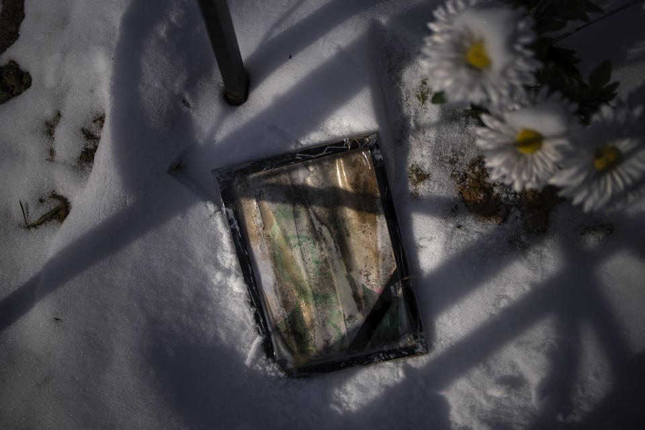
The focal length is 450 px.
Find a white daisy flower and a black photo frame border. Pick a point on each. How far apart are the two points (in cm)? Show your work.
White daisy flower: at (526, 141), depth ~ 34.4 cm
Black photo frame border: at (392, 228), depth ~ 47.3 cm
Gap across the image ~ 10.9 cm
Depth gap = 47.3 - 34.4 = 12.9 cm
Total distance = sqrt(gap across the image**2 + depth gap**2) = sqrt(10.9**2 + 12.9**2) = 16.9 cm
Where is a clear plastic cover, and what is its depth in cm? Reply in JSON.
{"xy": [322, 256], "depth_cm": 48.0}
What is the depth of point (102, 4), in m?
0.496
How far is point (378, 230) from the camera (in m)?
0.476
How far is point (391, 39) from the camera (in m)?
0.479
